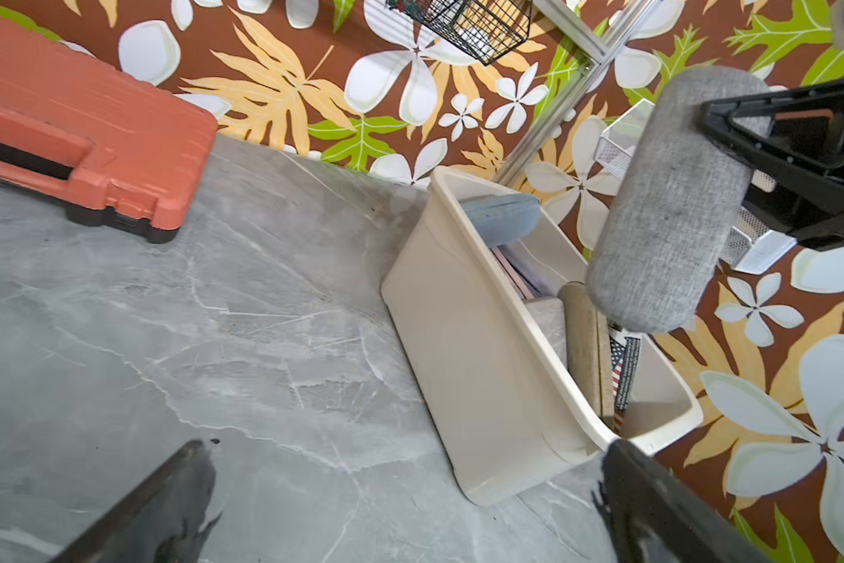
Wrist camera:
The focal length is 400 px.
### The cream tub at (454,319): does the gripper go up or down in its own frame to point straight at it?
down

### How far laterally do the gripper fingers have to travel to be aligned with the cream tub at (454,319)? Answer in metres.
right: 0.051

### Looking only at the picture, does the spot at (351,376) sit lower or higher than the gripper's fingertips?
higher

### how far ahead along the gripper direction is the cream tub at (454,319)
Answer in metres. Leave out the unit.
0.270

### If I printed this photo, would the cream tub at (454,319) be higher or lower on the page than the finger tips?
higher

